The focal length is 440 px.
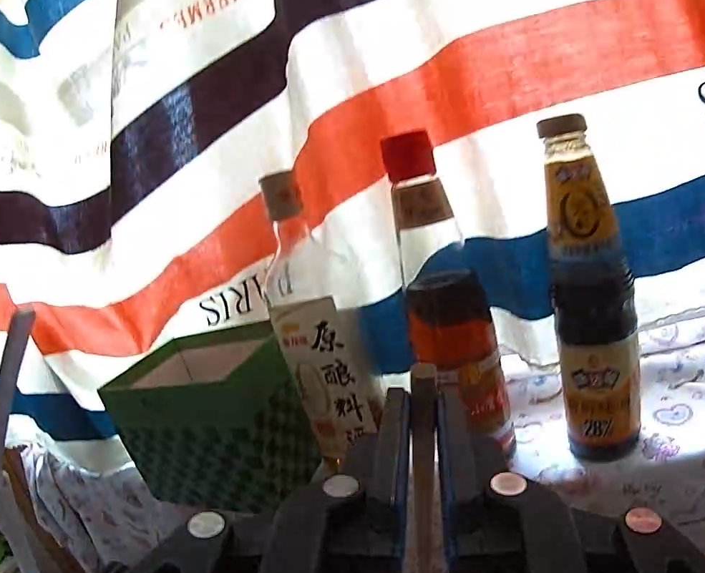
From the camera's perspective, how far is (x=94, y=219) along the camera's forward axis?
429 millimetres

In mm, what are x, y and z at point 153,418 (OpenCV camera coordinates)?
(-175, 111, 339)

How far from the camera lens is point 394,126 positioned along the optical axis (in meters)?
0.315

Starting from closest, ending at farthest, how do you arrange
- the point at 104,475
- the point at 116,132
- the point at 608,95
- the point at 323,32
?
the point at 608,95, the point at 323,32, the point at 116,132, the point at 104,475

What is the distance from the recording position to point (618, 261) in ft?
0.768

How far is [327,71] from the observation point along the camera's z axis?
29.3 cm

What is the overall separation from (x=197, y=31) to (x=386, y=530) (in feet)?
1.280

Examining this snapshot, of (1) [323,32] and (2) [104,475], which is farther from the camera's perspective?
(2) [104,475]

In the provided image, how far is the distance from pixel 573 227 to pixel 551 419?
0.608 feet

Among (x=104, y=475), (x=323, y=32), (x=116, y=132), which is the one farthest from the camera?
(x=104, y=475)

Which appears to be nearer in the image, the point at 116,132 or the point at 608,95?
the point at 608,95

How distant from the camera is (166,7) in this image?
0.968ft

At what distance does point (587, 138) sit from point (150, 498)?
21.77 inches

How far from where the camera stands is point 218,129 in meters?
0.359

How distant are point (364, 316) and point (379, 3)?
24.7 centimetres

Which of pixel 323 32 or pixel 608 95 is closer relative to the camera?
pixel 608 95

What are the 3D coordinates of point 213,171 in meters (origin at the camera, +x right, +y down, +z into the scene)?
(-0.126, -0.101, 0.369)

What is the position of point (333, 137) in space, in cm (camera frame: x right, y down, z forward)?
(-1.6, -10.7, 30.5)

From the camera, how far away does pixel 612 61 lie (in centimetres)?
22.3

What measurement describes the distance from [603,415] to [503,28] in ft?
0.891

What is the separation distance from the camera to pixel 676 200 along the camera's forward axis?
0.244m

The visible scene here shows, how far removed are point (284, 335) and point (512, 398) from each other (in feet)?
0.694

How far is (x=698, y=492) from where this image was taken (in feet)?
0.737
